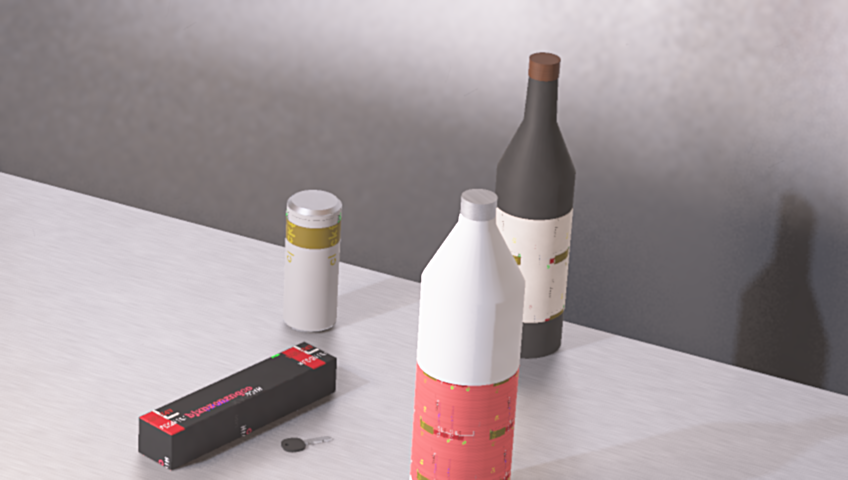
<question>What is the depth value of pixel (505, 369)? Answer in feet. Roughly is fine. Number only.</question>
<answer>8</answer>
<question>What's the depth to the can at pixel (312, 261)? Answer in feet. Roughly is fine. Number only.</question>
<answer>9</answer>
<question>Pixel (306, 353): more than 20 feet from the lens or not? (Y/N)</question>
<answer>N</answer>
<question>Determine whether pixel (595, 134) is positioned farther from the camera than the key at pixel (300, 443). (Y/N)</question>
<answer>Y</answer>
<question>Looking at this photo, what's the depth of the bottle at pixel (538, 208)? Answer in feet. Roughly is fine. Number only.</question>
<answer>9</answer>
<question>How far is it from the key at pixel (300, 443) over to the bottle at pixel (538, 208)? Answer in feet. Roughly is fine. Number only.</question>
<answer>1</answer>
